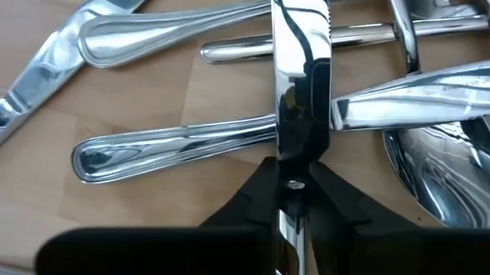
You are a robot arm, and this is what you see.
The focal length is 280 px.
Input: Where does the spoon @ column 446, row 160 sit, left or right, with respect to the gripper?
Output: right
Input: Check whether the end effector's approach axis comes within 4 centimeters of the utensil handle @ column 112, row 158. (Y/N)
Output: N
